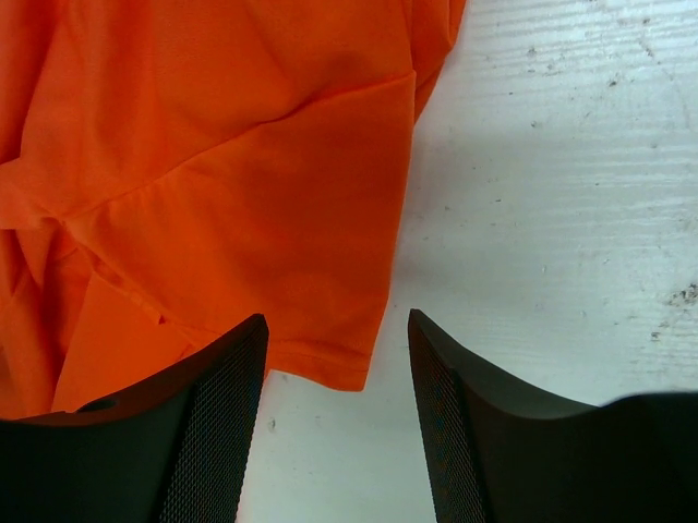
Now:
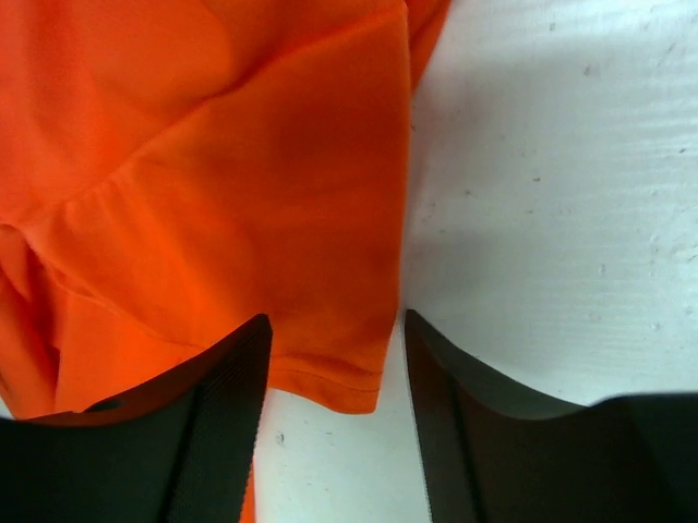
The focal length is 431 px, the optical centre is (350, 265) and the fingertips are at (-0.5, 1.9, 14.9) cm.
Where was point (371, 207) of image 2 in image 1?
[372, 217]
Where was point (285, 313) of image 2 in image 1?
[292, 302]
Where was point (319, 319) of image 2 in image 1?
[321, 308]
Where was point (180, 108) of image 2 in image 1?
[234, 129]
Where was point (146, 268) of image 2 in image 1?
[172, 263]
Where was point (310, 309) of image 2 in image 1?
[316, 300]
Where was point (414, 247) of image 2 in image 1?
[404, 251]
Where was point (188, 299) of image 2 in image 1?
[207, 290]
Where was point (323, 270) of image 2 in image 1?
[329, 267]
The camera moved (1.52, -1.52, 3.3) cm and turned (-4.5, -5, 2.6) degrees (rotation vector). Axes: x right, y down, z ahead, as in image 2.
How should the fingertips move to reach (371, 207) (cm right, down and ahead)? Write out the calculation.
Match in image 1: (372, 217)
Lens distortion: small
Corrected for the turn = (372, 217) rotated by (4.5, 5, -2.6) degrees = (407, 180)
Disparity in x = 407 - 371 = 36 px
Pixels from centre = 407 - 350 = 57 px
Depth = (focal length · move right - pixels from centre · move ahead) / disparity = (431 · 1.52 - 57 · 3.3) / 36 = (655.12 - 188.1) / 36 = 467.02 / 36 = 13.0 cm
Right of the camera = (x - centre x) · depth / focal length = (371 - 350) · 13.0 / 431 = 0.6 cm
Down from the camera = (y - centre y) · depth / focal length = (207 - 265) · 13.0 / 431 = -1.7 cm
Offset = (right, down, depth) - fingertips = (0.6, -1.7, 13.0) - (-0.5, 1.9, 14.9) = (1.1, -3.6, -1.9) cm
Between the fingers? no
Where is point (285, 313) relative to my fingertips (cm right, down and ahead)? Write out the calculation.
Match in image 1: (292, 302)
Lens distortion: small
Corrected for the turn = (292, 302) rotated by (4.5, 5, -2.6) degrees = (331, 270)
Disparity in x = 331 - 285 = 46 px
Pixels from centre = 331 - 350 = -19 px
Depth = (focal length · move right - pixels from centre · move ahead) / disparity = (431 · 1.52 - (-19) · 3.3) / 46 = (655.12 - (-62.7)) / 46 = 717.82 / 46 = 15.6 cm
Right of the camera = (x - centre x) · depth / focal length = (285 - 350) · 15.6 / 431 = -2.4 cm
Down from the camera = (y - centre y) · depth / focal length = (313 - 265) · 15.6 / 431 = 1.7 cm
Offset = (right, down, depth) - fingertips = (-2.4, 1.7, 15.6) - (-0.5, 1.9, 14.9) = (-1.9, -0.2, 0.7) cm
Between the fingers? maybe
